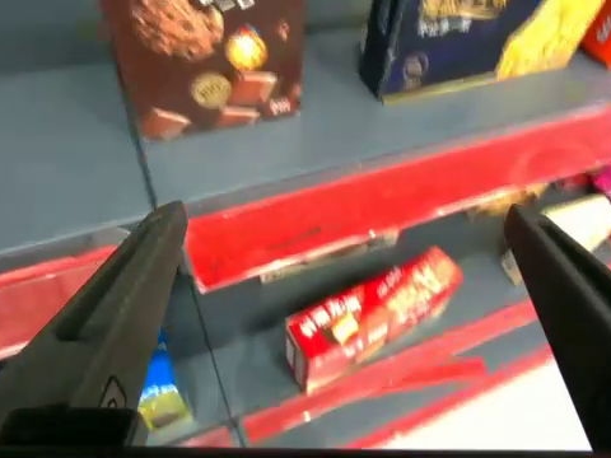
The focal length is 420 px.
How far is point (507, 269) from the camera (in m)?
0.63
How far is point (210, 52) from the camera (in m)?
0.18
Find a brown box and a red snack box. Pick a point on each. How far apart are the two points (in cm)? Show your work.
Brown box: at (209, 52), depth ≈ 18.0 cm
Red snack box: at (344, 328), depth ≈ 46.8 cm
Offset in the image plane ≈ 20.4 cm
Depth offset = 46.8 - 18.0 = 28.8 cm
Distance = sqrt(offset in the image plane^2 + depth offset^2) = sqrt(20.4^2 + 28.8^2) = 35.3 cm
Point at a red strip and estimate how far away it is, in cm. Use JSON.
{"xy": [262, 234], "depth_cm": 19.8}
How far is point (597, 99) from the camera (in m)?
0.25
